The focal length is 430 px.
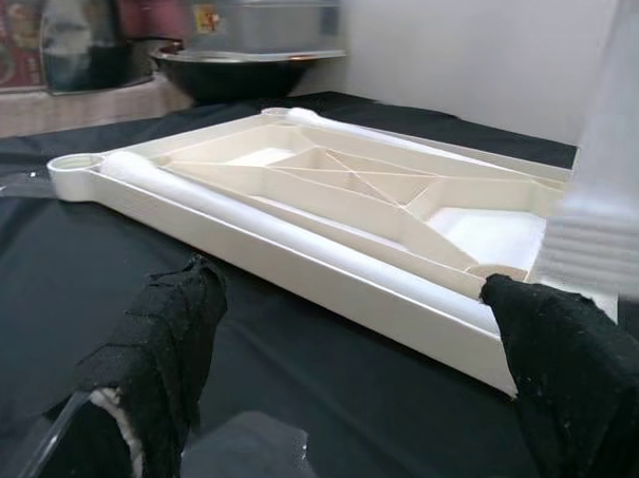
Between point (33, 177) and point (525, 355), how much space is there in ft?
1.709

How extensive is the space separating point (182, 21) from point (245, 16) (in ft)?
0.658

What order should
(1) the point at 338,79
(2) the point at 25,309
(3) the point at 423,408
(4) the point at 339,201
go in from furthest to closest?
(1) the point at 338,79
(4) the point at 339,201
(2) the point at 25,309
(3) the point at 423,408

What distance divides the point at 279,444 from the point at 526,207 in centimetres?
34.4

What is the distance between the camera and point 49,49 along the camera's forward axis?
2.819 ft

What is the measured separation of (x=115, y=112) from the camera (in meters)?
0.952

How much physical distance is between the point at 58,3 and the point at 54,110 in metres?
0.206

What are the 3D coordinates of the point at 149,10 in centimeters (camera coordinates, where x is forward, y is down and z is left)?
(98.0, -52.5, 38.9)

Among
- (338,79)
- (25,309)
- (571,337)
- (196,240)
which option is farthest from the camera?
(338,79)

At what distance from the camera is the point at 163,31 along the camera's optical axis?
38.55 inches

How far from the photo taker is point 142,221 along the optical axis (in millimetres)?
385

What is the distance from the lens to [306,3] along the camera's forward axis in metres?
0.805

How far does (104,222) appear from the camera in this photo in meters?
0.393

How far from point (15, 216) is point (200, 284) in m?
0.392

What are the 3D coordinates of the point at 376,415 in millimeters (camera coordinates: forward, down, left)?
(220, 90, -29)

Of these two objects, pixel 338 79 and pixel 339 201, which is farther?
pixel 338 79

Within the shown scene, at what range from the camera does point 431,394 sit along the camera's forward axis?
23.2 cm

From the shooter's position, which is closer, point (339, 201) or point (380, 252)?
point (380, 252)

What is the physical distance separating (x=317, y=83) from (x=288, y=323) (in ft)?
2.615

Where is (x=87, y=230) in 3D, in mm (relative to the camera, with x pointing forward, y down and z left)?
(379, -7, 203)

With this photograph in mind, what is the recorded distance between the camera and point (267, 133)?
57.7cm

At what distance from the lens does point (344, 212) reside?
0.389m

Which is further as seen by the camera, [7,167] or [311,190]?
[7,167]
